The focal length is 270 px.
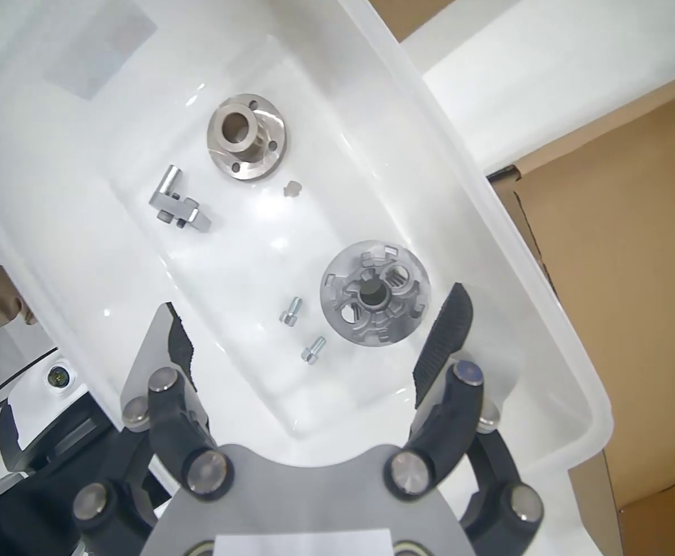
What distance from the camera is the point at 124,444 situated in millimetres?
70

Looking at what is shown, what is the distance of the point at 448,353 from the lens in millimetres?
85

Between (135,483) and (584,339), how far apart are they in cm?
26.9

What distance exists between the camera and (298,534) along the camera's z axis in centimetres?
4.8

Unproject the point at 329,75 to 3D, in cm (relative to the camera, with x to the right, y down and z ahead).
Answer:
(-0.6, -13.8, 17.7)

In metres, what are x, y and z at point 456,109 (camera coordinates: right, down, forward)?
(0.081, -0.113, 0.180)

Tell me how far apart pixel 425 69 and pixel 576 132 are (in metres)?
0.103

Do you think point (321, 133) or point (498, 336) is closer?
point (498, 336)

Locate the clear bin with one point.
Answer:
[476, 165]

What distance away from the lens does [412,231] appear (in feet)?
0.645

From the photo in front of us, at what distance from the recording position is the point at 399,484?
0.055 meters

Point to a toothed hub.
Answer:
(374,301)

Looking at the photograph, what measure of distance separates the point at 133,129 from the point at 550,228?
0.318 metres

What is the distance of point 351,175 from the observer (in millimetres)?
191

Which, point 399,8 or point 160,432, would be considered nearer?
point 160,432

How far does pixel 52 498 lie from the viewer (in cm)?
44.3

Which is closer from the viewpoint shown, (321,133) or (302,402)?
(321,133)

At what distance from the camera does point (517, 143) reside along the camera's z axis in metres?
0.180

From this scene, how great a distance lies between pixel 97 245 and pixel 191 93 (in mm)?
149
